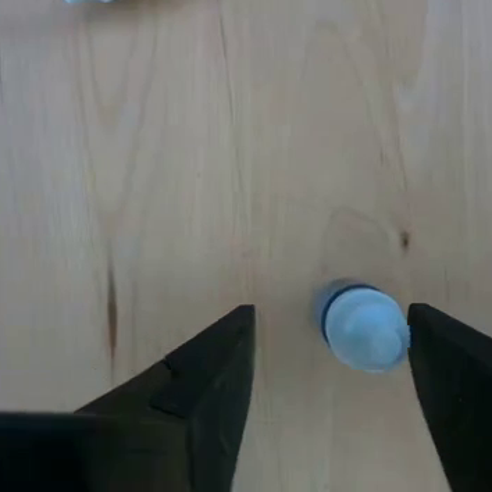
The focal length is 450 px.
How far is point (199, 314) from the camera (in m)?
0.136
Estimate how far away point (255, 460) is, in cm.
13.6
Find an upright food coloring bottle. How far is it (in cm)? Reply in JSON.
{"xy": [362, 325], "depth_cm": 10.1}
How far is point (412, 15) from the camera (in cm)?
13.7
